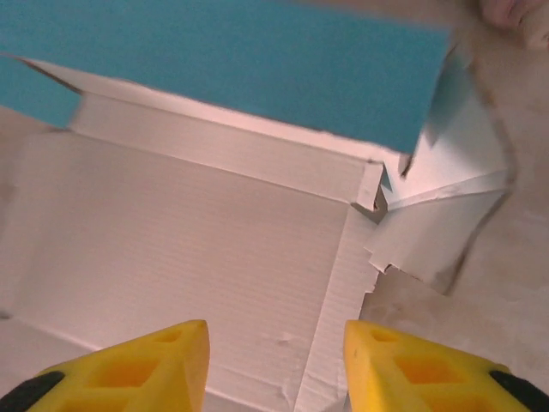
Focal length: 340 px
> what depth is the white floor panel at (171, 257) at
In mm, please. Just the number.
211
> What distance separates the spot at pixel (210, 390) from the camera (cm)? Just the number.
19.8
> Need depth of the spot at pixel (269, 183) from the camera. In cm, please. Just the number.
20.7
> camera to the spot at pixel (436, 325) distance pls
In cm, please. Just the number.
18.4
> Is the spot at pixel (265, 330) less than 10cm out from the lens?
No.
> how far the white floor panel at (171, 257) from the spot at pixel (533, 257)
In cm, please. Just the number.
20.7
